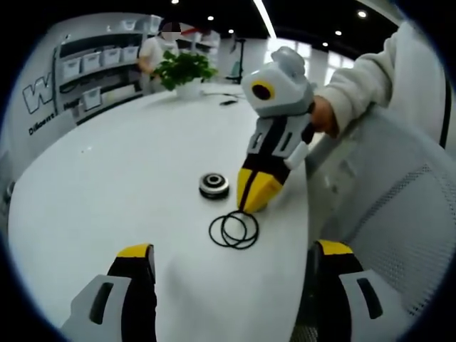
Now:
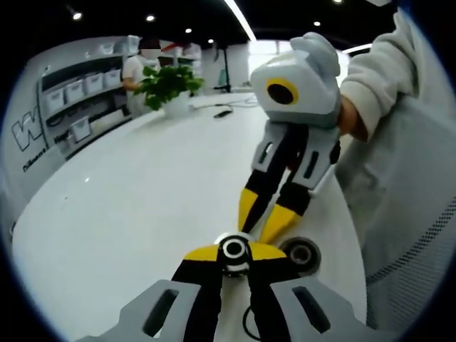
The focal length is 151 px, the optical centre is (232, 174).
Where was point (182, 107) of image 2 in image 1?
[193, 91]
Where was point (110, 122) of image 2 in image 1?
[121, 95]
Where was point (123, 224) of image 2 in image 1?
[137, 168]
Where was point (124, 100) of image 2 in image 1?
[137, 76]
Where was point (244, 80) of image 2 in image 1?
hidden
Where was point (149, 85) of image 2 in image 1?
[167, 68]
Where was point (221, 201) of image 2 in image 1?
[212, 160]
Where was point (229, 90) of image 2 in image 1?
[239, 82]
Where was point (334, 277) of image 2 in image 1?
[281, 220]
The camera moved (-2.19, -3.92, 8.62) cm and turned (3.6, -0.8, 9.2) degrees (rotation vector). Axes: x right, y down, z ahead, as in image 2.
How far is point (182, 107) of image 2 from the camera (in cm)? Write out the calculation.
Match in image 1: (193, 91)
Lens distortion: too large to triangulate
Estimated depth ≈ 68.4 cm
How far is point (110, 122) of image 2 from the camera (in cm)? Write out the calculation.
Match in image 1: (121, 95)
Lens distortion: too large to triangulate
Estimated depth ≈ 167.3 cm
